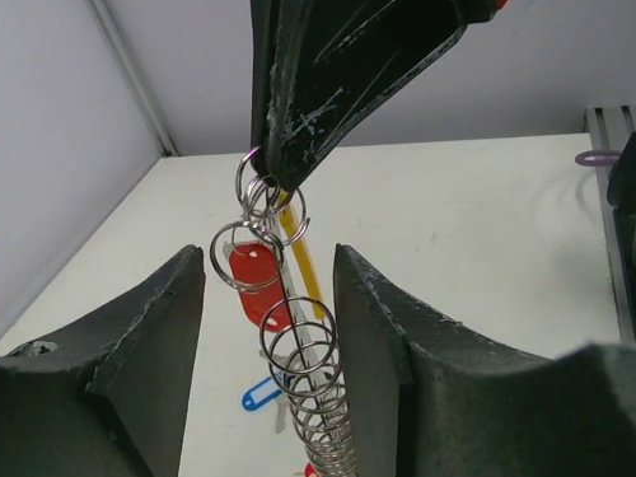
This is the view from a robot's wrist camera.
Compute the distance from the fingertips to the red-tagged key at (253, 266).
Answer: about 6 mm
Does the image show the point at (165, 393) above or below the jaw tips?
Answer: below
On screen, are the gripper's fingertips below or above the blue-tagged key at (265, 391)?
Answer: above
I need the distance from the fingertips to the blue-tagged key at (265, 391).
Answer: about 365 mm
